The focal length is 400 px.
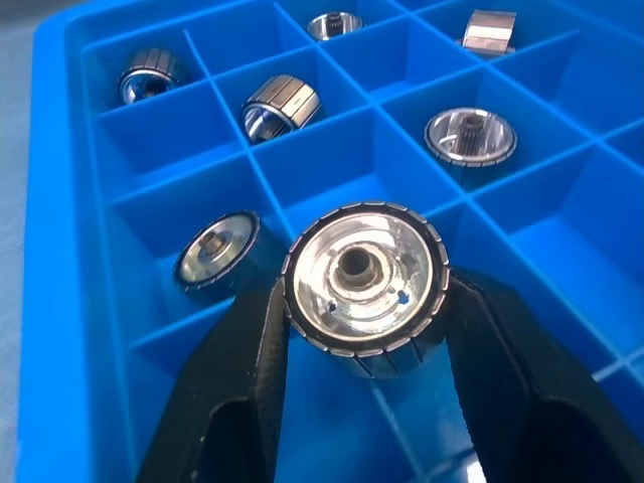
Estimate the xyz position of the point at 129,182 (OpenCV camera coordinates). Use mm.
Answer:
(-83, -26, 170)

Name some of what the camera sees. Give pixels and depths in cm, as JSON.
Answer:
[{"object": "held roller", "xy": [362, 288], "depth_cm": 9.4}]

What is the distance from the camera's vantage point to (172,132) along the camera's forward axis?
0.186 meters

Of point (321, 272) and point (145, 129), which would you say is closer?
point (321, 272)

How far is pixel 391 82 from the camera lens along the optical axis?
0.689 ft

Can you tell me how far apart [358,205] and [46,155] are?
0.108 m

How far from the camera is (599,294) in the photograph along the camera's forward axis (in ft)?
0.426

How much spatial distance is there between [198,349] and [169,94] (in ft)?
0.464

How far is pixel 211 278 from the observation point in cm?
12.6

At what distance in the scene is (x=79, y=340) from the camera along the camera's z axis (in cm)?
8.7

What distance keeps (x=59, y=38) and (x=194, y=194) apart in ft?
0.374

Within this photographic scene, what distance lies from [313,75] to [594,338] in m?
0.159

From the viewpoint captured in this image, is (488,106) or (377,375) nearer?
(377,375)

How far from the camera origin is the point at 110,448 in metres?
0.077

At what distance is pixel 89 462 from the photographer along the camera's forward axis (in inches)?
2.81

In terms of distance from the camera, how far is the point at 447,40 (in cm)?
17.7

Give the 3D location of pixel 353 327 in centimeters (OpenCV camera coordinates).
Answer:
(0.7, 2.0, 9.2)

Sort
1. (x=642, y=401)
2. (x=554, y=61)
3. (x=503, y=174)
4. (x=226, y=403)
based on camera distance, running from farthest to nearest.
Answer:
(x=554, y=61) > (x=503, y=174) > (x=642, y=401) > (x=226, y=403)
